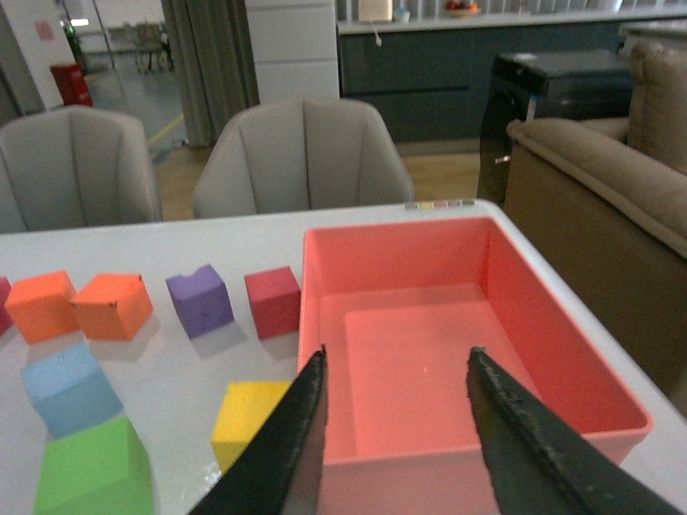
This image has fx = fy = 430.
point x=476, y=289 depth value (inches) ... 23
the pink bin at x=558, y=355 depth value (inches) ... 15
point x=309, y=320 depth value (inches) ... 17
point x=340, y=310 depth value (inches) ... 22
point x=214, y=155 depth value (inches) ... 36
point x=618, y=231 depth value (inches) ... 43
